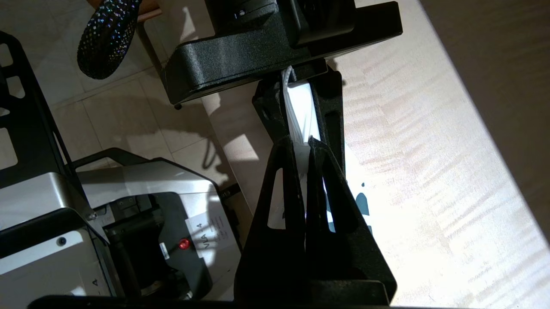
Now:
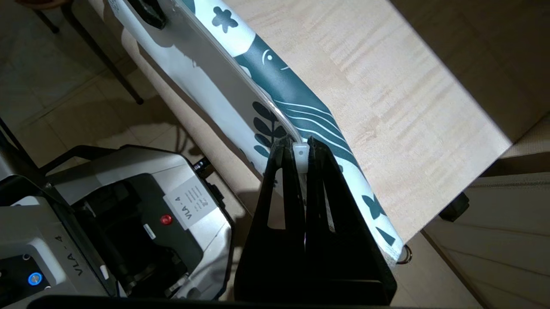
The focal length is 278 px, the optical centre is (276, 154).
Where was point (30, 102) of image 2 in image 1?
[73, 84]
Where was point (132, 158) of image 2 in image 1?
[164, 174]
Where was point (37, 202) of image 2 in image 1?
[81, 239]
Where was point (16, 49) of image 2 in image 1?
[72, 28]
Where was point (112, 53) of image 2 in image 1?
[161, 53]
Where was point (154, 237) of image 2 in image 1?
[167, 258]
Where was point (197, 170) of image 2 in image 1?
[223, 199]
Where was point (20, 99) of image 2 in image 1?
[64, 78]
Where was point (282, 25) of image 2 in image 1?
[396, 173]
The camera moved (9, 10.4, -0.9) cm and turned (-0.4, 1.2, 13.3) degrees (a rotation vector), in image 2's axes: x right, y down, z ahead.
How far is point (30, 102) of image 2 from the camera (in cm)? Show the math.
Match in image 1: (73, 84)
Lens distortion: small
With the camera's turn undone = (73, 84) rotated by (0.4, -1.2, -13.3) degrees = (53, 131)
Parallax in y = 131 - 102 = 29 px
Pixels from centre = 131 - 154 = -23 px
Depth = (focal length · move down - pixels from centre · move ahead) / parallax = (278 · 10.4 - (-23) · (-0.9)) / 29 = (2891.2 - 20.7) / 29 = 2870.5 / 29 = 99.0 cm
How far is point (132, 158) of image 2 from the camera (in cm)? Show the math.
Match in image 1: (164, 174)
Lens distortion: small
With the camera's turn undone = (164, 174) rotated by (0.4, -1.2, -13.3) degrees = (165, 198)
Parallax in y = 198 - 158 = 40 px
Pixels from centre = 198 - 154 = 44 px
Depth = (focal length · move down - pixels from centre · move ahead) / parallax = (278 · 10.4 - 44 · (-0.9)) / 40 = (2891.2 - (-39.6)) / 40 = 2930.8 / 40 = 73.3 cm
